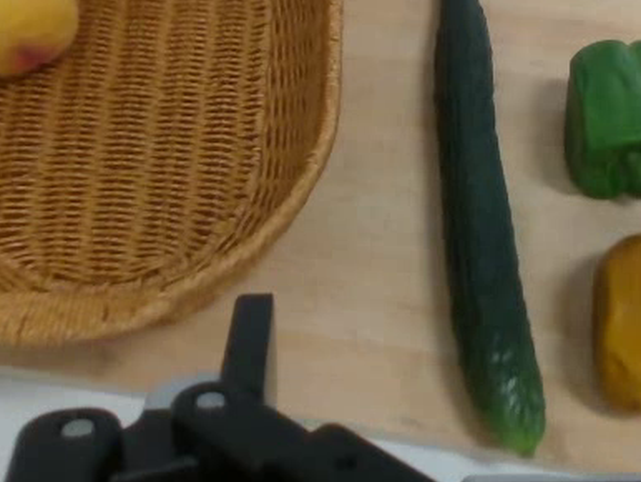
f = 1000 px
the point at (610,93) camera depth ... 527 millimeters
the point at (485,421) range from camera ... 497 millimeters
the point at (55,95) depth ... 598 millimeters
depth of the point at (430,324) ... 524 millimeters
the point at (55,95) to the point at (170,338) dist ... 175 millimeters
